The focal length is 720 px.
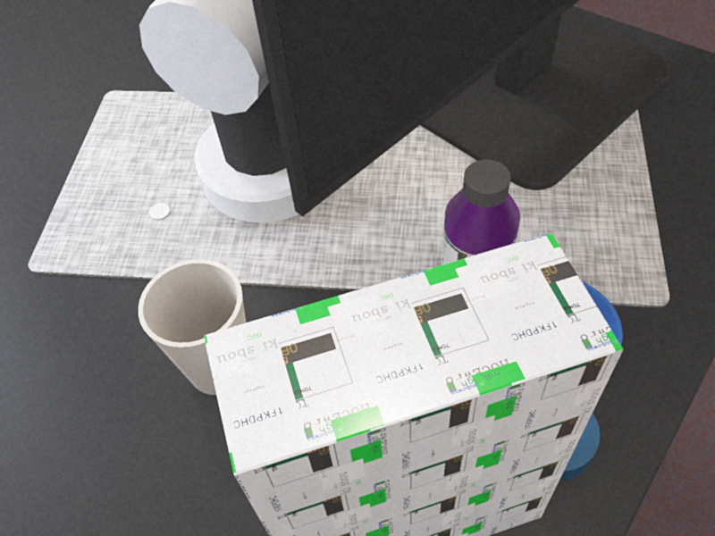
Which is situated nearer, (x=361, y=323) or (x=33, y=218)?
(x=361, y=323)

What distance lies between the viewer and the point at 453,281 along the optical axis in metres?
0.306

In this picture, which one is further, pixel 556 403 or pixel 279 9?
pixel 279 9

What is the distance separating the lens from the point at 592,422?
0.481 metres

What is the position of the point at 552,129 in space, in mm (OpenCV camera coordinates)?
(176, -125, 649)

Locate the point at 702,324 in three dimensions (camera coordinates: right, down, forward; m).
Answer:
(0.258, 0.043, 0.540)

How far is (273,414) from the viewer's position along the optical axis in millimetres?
276

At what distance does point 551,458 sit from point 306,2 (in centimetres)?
27.7

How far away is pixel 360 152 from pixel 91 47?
422 mm

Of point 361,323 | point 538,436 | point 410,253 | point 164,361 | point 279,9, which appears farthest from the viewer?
point 410,253

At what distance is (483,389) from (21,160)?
572mm

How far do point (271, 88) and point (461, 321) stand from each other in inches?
8.05

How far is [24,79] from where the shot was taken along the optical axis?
758mm

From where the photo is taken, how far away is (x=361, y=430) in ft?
0.886

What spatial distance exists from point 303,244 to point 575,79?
310mm

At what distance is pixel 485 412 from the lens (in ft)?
0.956

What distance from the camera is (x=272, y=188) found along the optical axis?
1.951 ft

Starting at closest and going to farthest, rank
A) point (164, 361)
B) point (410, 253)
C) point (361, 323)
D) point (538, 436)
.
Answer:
1. point (361, 323)
2. point (538, 436)
3. point (164, 361)
4. point (410, 253)

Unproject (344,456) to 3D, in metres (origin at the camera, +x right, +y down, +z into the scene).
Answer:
(-0.005, 0.074, 0.282)

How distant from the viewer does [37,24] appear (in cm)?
81.3

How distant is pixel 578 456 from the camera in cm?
46.8

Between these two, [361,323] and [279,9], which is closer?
[361,323]

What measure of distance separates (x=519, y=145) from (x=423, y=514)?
0.372 m
